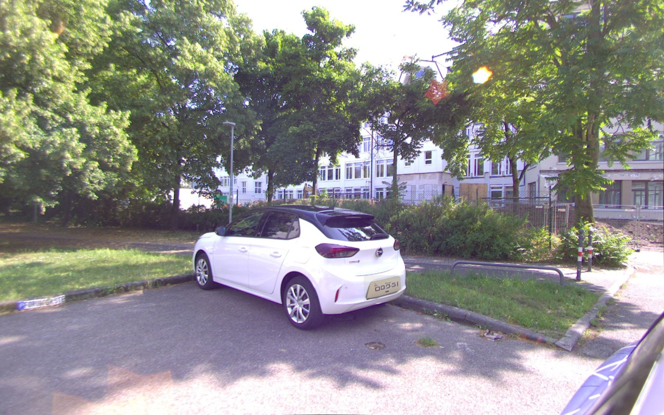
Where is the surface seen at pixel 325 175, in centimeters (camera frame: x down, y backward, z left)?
(-499, -6272, 28)

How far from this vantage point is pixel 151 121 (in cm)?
1324

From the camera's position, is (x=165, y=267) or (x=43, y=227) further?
(x=43, y=227)

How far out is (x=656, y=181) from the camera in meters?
31.7

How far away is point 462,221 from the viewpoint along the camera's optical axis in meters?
10.9

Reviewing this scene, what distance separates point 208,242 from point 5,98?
705 centimetres

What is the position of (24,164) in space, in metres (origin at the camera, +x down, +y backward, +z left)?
(-1.02, -9.27, 8.18)

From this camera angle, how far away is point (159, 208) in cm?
1944

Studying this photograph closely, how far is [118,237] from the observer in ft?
48.8

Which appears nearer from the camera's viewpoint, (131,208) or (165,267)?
(165,267)

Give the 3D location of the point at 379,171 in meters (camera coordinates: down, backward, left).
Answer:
(-4.93, -54.08, -8.16)

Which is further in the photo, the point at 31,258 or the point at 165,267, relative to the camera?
the point at 31,258

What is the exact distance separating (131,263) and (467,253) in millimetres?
9209

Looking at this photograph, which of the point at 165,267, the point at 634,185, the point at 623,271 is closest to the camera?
the point at 165,267

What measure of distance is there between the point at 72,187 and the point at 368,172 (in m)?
47.8

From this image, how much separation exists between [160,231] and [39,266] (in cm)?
1040

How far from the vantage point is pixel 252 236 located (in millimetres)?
4782

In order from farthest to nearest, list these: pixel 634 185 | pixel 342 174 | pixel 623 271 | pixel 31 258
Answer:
pixel 342 174 → pixel 634 185 → pixel 31 258 → pixel 623 271

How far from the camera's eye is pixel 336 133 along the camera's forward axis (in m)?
13.5

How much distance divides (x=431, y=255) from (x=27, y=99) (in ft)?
39.0

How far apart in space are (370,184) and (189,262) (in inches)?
1974

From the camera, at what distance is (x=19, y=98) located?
8.81 meters

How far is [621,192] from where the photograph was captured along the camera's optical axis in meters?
32.5
